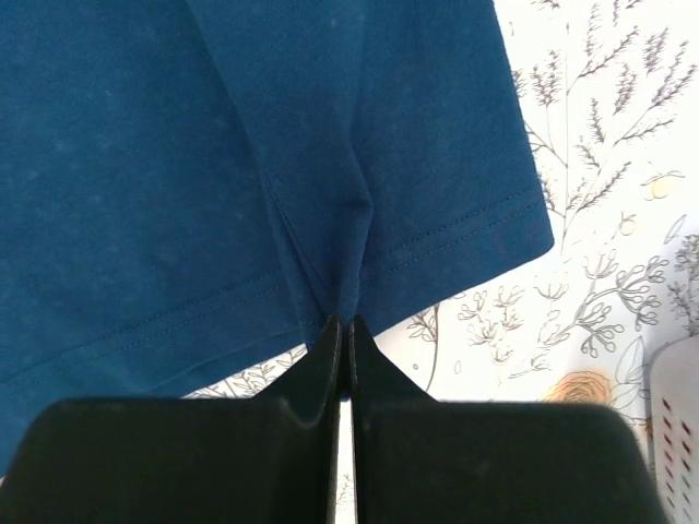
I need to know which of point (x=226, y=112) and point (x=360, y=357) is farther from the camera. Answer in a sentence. Point (x=226, y=112) is further away.
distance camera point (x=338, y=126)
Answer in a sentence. The depth is 14 cm.
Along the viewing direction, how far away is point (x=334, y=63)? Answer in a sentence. That's 14 cm.
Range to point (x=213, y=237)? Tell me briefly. Roughly 16 cm from the viewpoint.
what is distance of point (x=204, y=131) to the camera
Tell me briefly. Depth: 14 cm.
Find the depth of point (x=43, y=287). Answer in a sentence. That's 15 cm.
